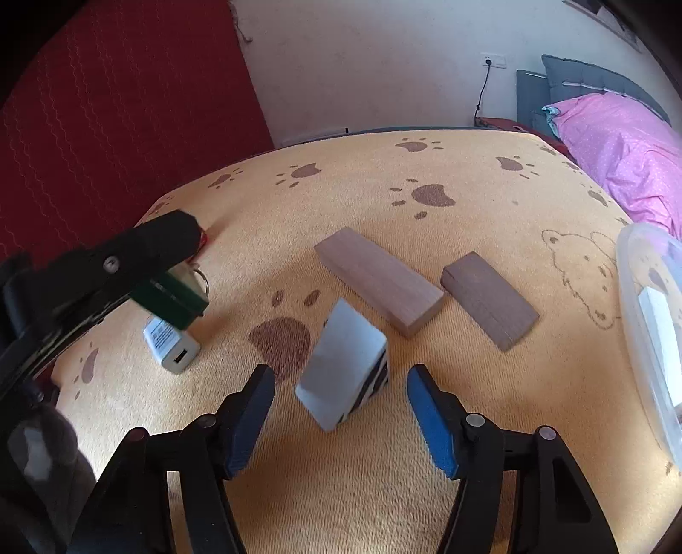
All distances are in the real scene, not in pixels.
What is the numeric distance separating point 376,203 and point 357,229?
1.55 inches

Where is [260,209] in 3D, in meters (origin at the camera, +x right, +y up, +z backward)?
(-0.088, 0.098, -0.263)

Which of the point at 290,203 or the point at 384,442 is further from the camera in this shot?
the point at 290,203

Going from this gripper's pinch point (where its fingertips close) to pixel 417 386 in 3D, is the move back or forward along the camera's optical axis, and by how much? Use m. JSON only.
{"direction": "back", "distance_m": 0.029}

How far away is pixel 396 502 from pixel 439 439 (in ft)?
0.153

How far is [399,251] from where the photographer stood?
182mm

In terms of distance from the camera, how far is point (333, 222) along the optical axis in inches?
8.57

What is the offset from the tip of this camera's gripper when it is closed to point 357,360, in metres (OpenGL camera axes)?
(0.005, 0.012, 0.024)

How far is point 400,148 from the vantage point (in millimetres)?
302

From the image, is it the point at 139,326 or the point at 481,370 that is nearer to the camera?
the point at 481,370

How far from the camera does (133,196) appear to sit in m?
0.400

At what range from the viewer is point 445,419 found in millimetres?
74

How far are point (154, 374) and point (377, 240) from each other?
20.0cm

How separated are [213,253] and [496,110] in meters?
1.755

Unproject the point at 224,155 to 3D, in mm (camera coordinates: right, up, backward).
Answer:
(-462, 570, -844)

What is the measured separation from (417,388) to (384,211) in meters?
0.160

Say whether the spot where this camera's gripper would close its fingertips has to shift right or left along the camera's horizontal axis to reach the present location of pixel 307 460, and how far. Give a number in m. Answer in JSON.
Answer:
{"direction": "left", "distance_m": 0.018}

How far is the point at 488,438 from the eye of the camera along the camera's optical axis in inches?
2.46

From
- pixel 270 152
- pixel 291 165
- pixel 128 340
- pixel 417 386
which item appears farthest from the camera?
pixel 270 152

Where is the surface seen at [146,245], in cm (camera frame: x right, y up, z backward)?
(-6.3, 1.8, -6.6)

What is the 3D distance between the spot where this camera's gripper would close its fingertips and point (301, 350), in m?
0.032

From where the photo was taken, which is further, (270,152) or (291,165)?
(270,152)

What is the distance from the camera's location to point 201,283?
20.8cm

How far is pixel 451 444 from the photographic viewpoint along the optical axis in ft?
0.213

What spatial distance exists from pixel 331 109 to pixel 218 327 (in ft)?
5.037

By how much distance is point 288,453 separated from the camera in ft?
0.368

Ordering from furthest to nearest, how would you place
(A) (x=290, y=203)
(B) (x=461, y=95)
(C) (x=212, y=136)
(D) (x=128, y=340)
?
(B) (x=461, y=95) > (C) (x=212, y=136) > (A) (x=290, y=203) > (D) (x=128, y=340)
